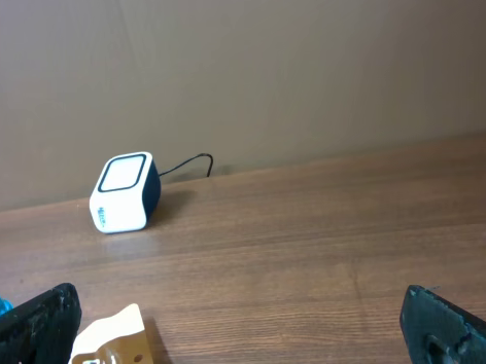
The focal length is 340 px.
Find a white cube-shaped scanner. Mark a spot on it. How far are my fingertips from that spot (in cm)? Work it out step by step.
Where the fingertips would meet: at (240, 300), depth ≈ 9.5 cm
White cube-shaped scanner: at (124, 201), depth ≈ 50.1 cm
Forward = object depth − fingertip depth = 50.1 − 9.5 = 40.6 cm
Right of the fingertips ≈ -17.5 cm
Down from the fingertips ≈ 0.0 cm
Distance = √(forward² + right² + down²) = √(40.6² + (-17.5)² + 0.0²) = 44.2 cm
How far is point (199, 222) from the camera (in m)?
0.504
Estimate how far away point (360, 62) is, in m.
0.549
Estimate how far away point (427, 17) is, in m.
0.513
